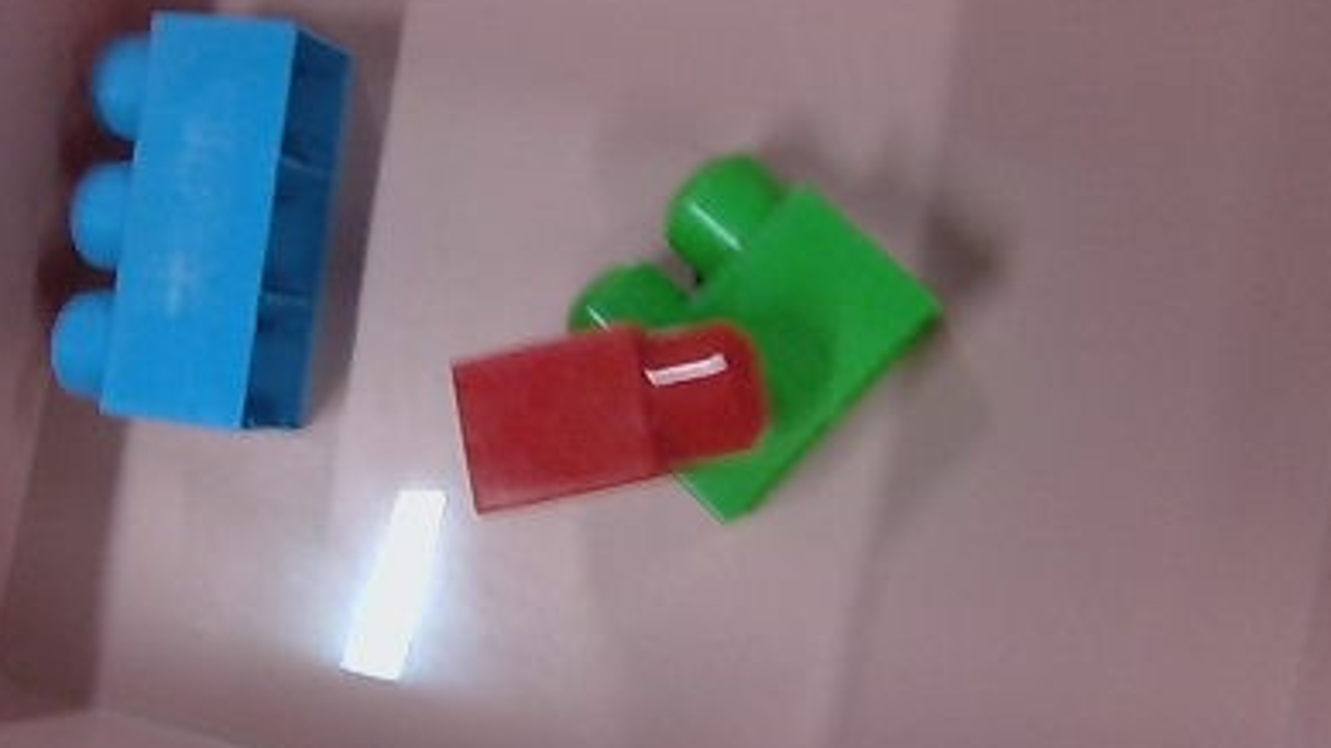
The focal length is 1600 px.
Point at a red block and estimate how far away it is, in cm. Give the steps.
Pixel: (619, 406)
Opposite edges: (464, 436), (760, 377)
Apparent size = √((760 - 464)² + (436 - 377)²) = 302 px
True size ≈ 5.9 cm
Depth = focal length × true size / apparent size = 1600 × 5.9 / 302 = 31.3 cm
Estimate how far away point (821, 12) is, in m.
0.370
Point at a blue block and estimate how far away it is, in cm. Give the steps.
Pixel: (231, 108)
Opposite edges: (173, 420), (226, 18)
Apparent size = √((226 - 173)² + (420 - 18)²) = 405 px
True size ≈ 9.5 cm
Depth = focal length × true size / apparent size = 1600 × 9.5 / 405 = 37.5 cm
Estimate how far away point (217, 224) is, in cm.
37.3
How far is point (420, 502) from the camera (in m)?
0.390
